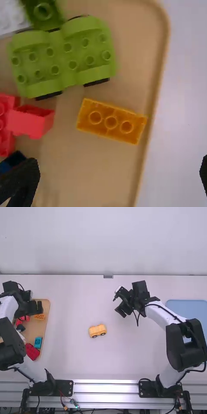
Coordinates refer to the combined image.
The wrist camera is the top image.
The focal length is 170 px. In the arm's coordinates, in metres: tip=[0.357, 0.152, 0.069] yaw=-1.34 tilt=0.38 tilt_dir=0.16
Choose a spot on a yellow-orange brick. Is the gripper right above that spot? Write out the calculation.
Yellow-orange brick: pixel (111, 123)
Where the gripper would land: (117, 132)
Gap right in the image ≈ -0.007 m
Gap up in the image ≈ 0.011 m
Image right, in the arm's axes = (cos(yaw), sin(yaw)) = (cos(-1.34), sin(-1.34)) = (0.229, -0.973)
Image up, in the arm's axes = (-sin(yaw), cos(yaw)) = (0.973, 0.229)
Move = gap right · image right + gap up · image up = -0.007 · (0.229, -0.973) + 0.011 · (0.973, 0.229) = (0.009, 0.009) m
New position = tip + move = (0.357, 0.152) + (0.009, 0.009) = (0.366, 0.161) m
Distance to move = √(0.009² + 0.009²) = 0.013 m
Lined up (within 0.02 m)? 0.013 < 0.02, so yes
